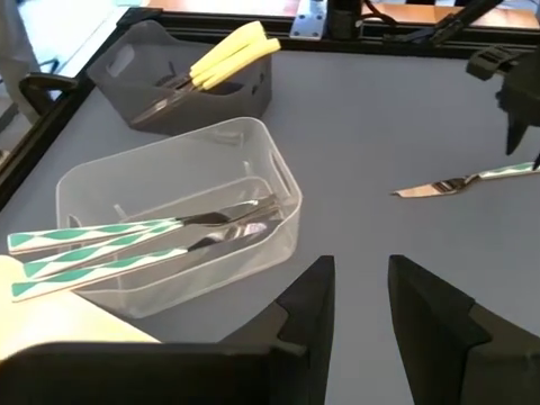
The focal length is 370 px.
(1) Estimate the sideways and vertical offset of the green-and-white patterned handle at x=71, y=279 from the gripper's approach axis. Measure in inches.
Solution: Shift 7.5 in to the left and 3.2 in down.
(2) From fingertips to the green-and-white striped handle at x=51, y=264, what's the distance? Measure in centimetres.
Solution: About 25.4 cm.
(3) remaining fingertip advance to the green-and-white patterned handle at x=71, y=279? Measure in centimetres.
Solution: 12.5 cm more.
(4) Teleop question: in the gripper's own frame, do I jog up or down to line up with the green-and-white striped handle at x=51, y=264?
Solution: For pointing at the green-and-white striped handle at x=51, y=264, the required vertical shift in the gripper frame is down.
